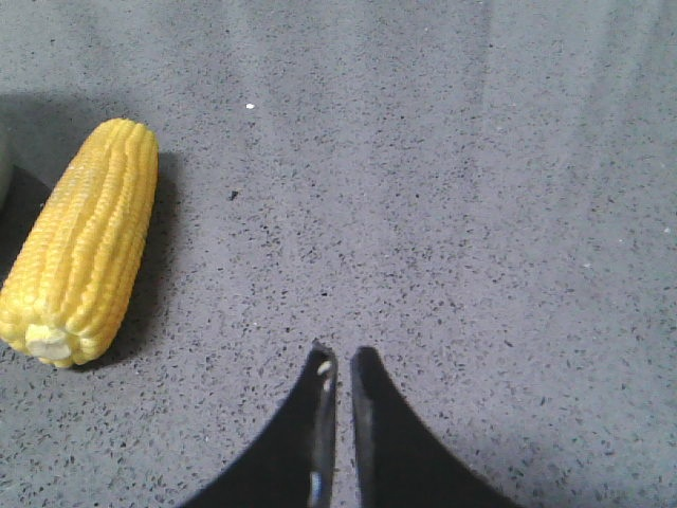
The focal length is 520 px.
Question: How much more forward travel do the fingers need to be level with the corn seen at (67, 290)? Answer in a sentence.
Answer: The fingertips would come level with the corn seen at (67, 290) after a forward move of 9.6 centimeters.

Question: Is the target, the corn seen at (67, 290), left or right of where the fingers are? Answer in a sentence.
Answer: Relative to the gripper, the corn seen at (67, 290) is on the left.

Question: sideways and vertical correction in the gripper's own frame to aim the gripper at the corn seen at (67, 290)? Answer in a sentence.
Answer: The alignment correction needed for the corn seen at (67, 290) in the tool frame is 11.2 centimeters left and 2.2 centimeters down.

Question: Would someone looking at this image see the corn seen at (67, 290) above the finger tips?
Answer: Yes.

